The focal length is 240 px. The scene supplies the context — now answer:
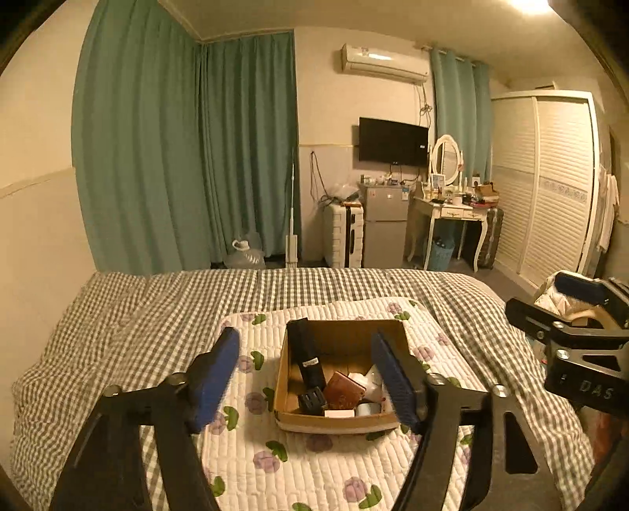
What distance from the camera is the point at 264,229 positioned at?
2.35 metres

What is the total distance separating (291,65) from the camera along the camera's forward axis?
1.68m

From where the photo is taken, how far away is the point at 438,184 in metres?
2.02

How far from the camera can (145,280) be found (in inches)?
28.91

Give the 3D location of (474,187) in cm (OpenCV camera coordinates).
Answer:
(182.2, -87.4, 203.1)

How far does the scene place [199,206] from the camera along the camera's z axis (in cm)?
202.5

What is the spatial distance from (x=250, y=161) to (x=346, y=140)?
3.069ft

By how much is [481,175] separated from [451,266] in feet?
3.75

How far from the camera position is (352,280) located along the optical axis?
71.5 centimetres

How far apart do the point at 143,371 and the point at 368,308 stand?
542mm

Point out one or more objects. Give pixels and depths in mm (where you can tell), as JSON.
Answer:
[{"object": "cardboard box", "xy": [338, 423], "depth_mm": 294}, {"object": "flowery mat", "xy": [299, 464], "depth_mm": 291}, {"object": "bed", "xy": [130, 315]}, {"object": "brown wallet", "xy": [344, 391], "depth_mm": 380}]

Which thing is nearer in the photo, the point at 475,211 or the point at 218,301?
the point at 218,301

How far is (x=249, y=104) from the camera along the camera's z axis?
6.092 feet

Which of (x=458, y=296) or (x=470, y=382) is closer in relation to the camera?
(x=470, y=382)

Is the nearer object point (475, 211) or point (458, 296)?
point (458, 296)

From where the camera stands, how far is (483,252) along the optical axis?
6.770 feet

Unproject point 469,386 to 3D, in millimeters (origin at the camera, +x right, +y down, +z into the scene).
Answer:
(334, 239, 362)

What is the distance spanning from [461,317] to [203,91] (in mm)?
2542
